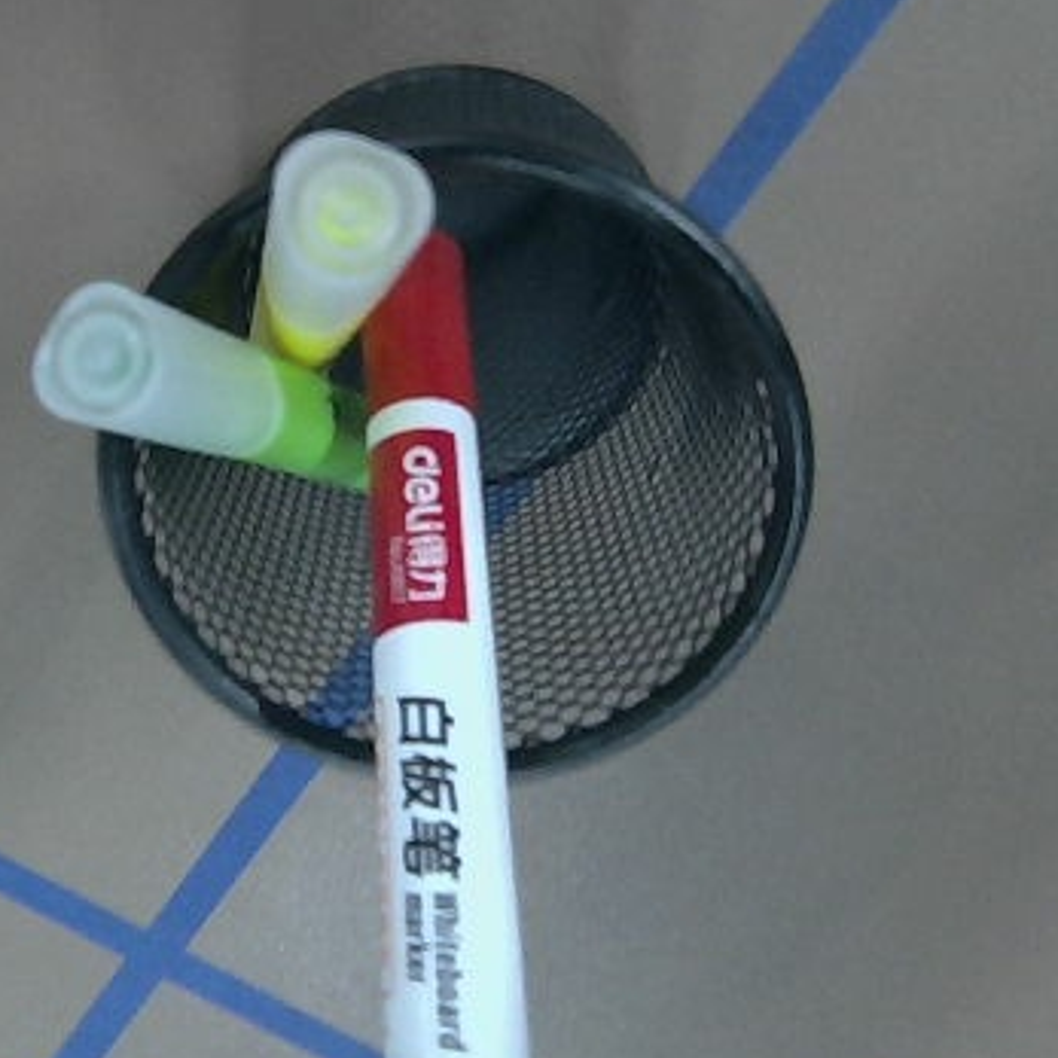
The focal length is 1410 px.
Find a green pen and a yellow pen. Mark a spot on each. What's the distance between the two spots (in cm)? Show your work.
Green pen: at (184, 379), depth ≈ 15.7 cm
Yellow pen: at (324, 251), depth ≈ 15.5 cm
Difference in the image plane ≈ 2.1 cm
Depth difference = 15.7 − 15.5 = 0.2 cm
Distance = √(difference in the image plane² + depth difference²) = √(2.1² + 0.2²) = 2.1 cm
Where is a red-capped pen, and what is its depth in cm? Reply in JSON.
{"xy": [425, 858], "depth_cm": 14.9}
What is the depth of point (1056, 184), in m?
0.251
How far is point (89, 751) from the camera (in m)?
0.308
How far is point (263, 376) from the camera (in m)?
0.175
